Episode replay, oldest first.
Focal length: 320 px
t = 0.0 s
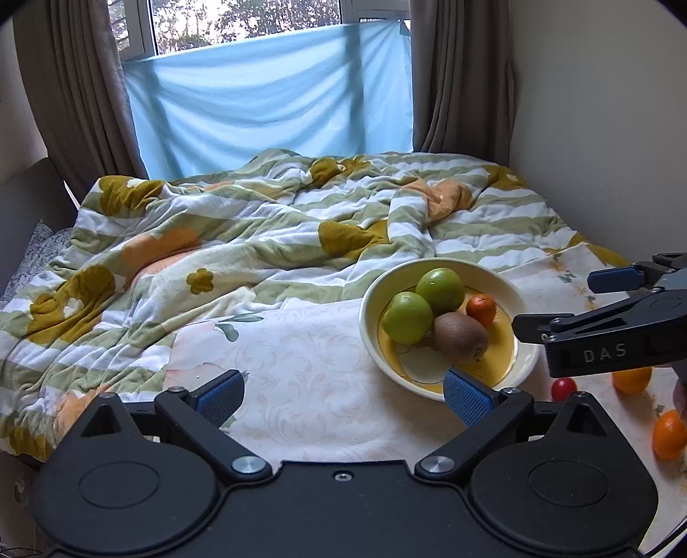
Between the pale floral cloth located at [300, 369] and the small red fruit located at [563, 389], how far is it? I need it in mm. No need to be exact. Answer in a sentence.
They're about 272 millimetres apart.
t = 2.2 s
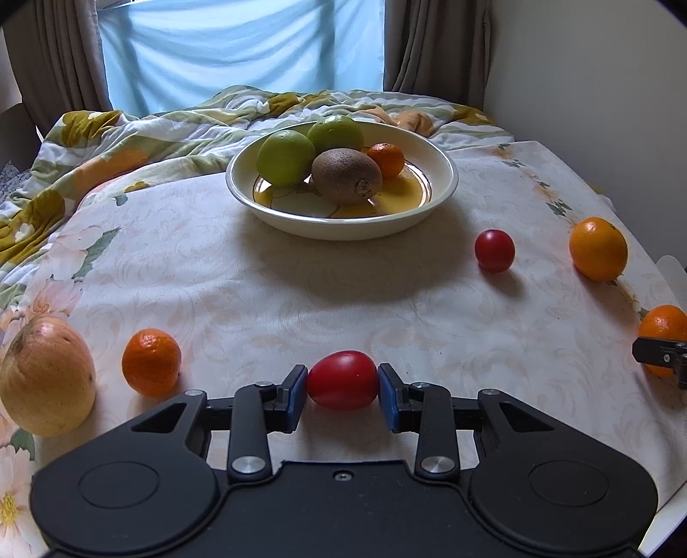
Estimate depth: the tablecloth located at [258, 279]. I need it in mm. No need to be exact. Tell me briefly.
Maybe 208 millimetres.
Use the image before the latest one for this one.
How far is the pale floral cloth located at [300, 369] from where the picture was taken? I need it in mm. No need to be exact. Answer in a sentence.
I'd estimate 324 millimetres.
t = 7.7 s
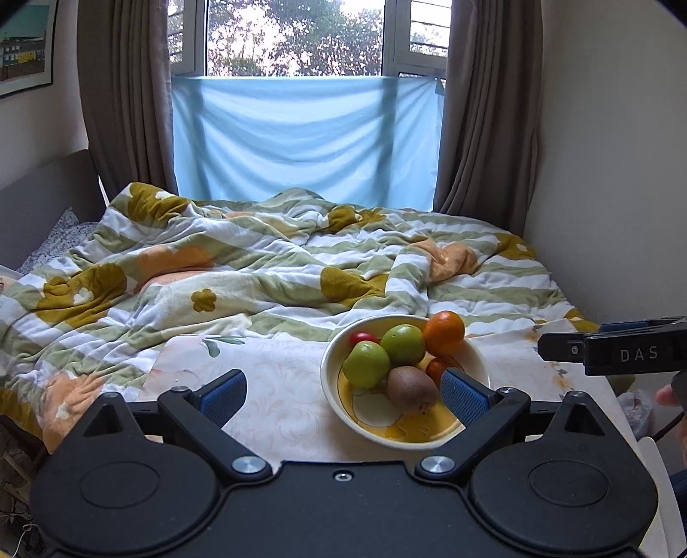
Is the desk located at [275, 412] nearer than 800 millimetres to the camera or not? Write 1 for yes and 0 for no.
1
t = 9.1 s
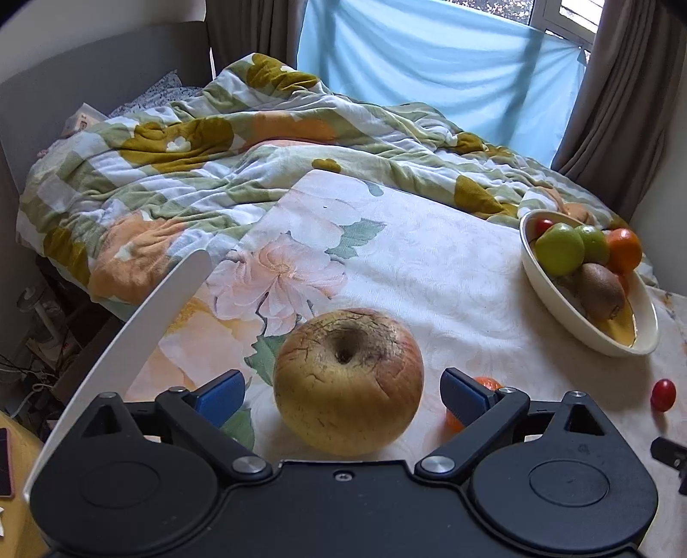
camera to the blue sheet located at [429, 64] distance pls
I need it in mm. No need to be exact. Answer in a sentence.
I'd estimate 1093 millimetres.
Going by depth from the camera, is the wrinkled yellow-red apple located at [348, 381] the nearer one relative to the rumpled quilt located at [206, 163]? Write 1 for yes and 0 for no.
1
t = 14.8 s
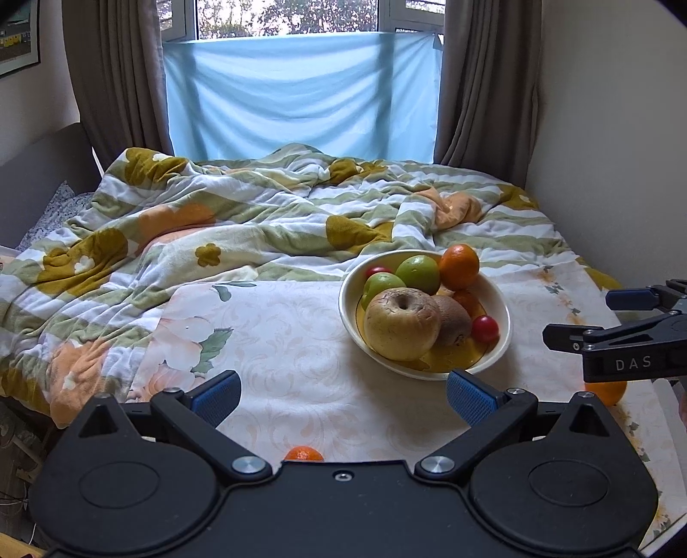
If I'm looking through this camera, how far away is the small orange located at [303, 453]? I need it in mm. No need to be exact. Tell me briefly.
223 millimetres or so.
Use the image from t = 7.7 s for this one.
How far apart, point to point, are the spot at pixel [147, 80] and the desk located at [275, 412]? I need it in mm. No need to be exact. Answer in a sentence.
That's roughly 1439 millimetres.
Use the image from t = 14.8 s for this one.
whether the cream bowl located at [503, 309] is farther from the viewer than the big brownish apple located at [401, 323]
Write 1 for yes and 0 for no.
1
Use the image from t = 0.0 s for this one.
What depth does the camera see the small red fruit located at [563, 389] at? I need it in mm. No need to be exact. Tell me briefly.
253 millimetres from the camera.
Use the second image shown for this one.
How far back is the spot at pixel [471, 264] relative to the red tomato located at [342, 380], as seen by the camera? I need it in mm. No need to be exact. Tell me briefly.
Around 88 millimetres, I think.
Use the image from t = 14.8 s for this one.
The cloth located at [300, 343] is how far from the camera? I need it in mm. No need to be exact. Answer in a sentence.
The depth is 340 millimetres.
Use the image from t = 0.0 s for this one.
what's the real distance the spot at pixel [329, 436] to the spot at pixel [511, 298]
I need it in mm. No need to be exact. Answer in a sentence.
My estimate is 253 millimetres.
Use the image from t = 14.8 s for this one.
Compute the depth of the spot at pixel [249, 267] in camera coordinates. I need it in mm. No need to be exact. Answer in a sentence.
I'd estimate 721 millimetres.
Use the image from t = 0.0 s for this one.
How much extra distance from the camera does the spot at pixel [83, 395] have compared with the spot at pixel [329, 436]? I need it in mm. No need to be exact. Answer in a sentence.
It's 232 millimetres farther away.
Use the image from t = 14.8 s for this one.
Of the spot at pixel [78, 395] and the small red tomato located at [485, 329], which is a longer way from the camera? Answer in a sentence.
It would be the spot at pixel [78, 395].
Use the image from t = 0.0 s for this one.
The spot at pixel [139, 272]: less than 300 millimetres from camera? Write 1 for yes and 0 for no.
0
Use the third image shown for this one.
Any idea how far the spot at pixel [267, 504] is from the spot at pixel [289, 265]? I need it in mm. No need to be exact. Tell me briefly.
Looks like 826 millimetres.
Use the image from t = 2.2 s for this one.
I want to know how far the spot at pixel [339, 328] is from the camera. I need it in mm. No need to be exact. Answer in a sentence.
I'd estimate 185 millimetres.
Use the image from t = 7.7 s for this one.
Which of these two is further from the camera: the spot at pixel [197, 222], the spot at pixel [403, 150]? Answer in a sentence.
It's the spot at pixel [403, 150].
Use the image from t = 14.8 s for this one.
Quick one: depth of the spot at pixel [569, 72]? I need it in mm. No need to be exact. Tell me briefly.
Around 738 millimetres.
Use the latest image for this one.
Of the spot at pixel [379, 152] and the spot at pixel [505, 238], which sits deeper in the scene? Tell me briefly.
The spot at pixel [379, 152].
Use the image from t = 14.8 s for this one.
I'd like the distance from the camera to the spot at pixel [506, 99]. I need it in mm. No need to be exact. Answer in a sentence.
That's 1070 millimetres.
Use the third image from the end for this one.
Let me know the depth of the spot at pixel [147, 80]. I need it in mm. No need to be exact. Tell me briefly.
About 932 millimetres from the camera.
